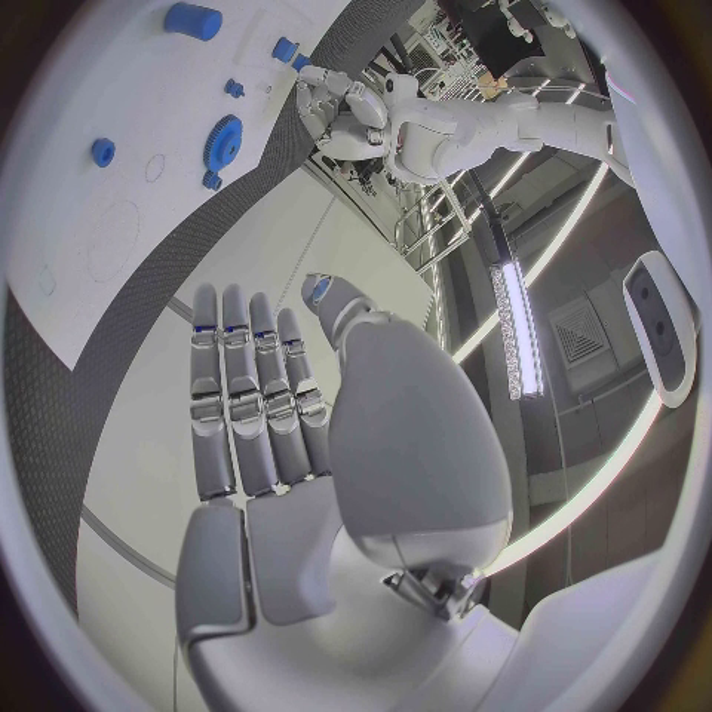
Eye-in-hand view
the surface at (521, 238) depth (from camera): 236 cm
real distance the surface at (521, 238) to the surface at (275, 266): 362 cm
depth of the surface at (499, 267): 56 cm
